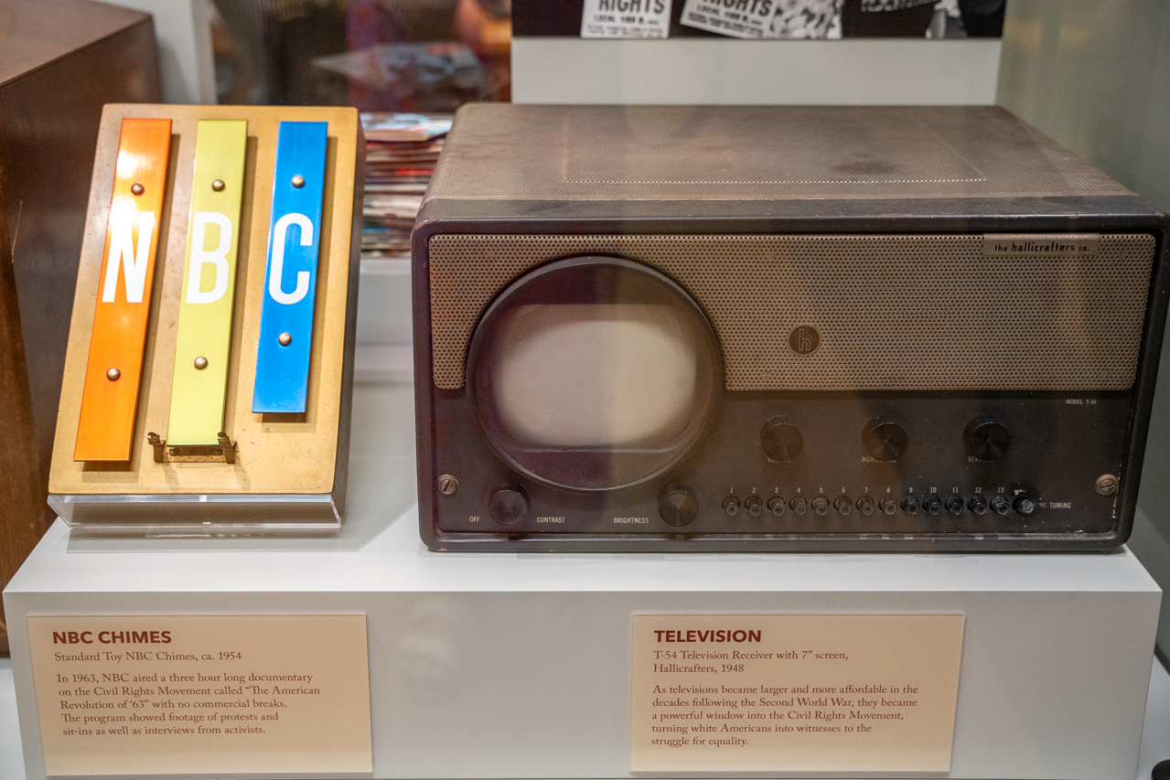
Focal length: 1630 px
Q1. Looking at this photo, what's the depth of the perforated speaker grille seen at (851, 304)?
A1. Maybe 112.2 cm.

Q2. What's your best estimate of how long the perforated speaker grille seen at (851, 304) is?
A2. My estimate is 48.5 cm.

